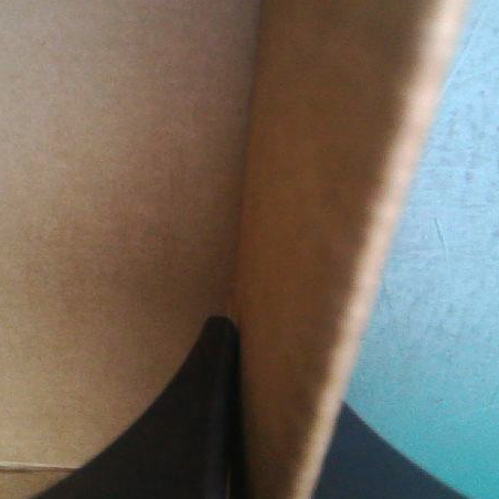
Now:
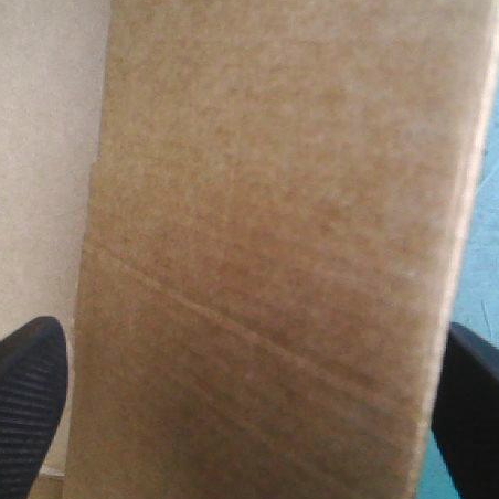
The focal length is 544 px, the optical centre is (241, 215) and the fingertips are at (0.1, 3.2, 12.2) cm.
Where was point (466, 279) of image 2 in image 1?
[420, 199]
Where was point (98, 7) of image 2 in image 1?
out of view
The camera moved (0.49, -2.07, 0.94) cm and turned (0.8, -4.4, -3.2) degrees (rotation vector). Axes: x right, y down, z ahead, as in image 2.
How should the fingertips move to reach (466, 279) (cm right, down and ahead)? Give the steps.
Match in image 1: (420, 199)
Lens distortion: small
Corrected for the turn = (420, 199) rotated by (-0.8, 4.4, 3.2) degrees = (468, 218)
Shift in y = 218 - 279 = -61 px
Pixels from centre = 218 - 215 = 3 px
Depth = (focal length * move down - pixels from centre * move ahead) / shift = (544 * (-2.07) - 3 * 0.94) / (-61) = (-1126.08 - 2.82) / (-61) = -1128.9 / (-61) = 18.5 cm
Right of the camera = (x - centre x) * depth / focal length = (466 - 241) * 18.5 / 544 = 7.7 cm
Down from the camera = (y - centre y) * depth / focal length = (279 - 215) * 18.5 / 544 = 2.2 cm
From the fingertips = (right, down, depth) - fingertips = (7.7, 2.2, 18.5) - (0.1, 3.2, 12.2) = (7.6, -1.0, 6.3) cm
Would closing now pinch that exact spot? no
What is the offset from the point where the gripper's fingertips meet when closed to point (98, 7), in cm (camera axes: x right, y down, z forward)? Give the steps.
Match in image 1: out of view, so can't triangulate
Depth by eye: about 18.2 cm
Right of the camera = (x - centre x) * depth / focal length = (98 - 241) * 18.2 / 544 = -4.8 cm
Down from the camera = (y - centre y) * depth / focal length = (7 - 215) * 18.2 / 544 = -7.0 cm
From the fingertips = (right, down, depth) - fingertips = (-4.8, -7.0, 18.2) - (0.1, 3.2, 12.2) = (-4.9, -10.2, 6.0) cm
Would closing now pinch that exact spot? no
